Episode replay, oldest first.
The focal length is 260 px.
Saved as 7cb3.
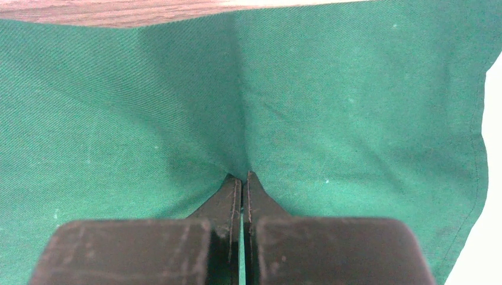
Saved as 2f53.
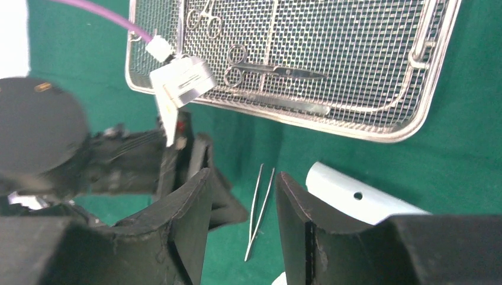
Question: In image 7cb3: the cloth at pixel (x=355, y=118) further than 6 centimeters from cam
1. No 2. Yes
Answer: 2

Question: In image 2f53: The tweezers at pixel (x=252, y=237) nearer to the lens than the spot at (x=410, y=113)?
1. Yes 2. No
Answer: 2

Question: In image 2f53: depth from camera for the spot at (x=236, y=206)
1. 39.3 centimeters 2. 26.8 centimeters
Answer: 2

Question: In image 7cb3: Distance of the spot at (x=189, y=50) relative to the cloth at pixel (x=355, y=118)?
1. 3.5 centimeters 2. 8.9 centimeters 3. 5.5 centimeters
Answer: 2

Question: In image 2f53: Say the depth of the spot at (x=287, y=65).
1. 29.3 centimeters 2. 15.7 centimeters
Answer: 1

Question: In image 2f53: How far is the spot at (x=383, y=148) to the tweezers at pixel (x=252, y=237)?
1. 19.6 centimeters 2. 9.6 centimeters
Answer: 1

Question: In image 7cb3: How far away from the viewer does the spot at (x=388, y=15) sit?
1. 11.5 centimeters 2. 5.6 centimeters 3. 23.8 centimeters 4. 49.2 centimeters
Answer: 1

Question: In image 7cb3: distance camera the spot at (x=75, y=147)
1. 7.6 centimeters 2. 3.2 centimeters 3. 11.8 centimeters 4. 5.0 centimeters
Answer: 3

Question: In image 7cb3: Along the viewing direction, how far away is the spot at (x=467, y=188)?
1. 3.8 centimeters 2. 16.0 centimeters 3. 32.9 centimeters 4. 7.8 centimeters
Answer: 2

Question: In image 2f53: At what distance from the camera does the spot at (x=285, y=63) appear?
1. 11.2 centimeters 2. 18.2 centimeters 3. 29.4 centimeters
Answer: 3

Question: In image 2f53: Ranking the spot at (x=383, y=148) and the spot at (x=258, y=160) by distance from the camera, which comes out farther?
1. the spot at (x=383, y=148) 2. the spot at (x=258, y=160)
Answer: 2

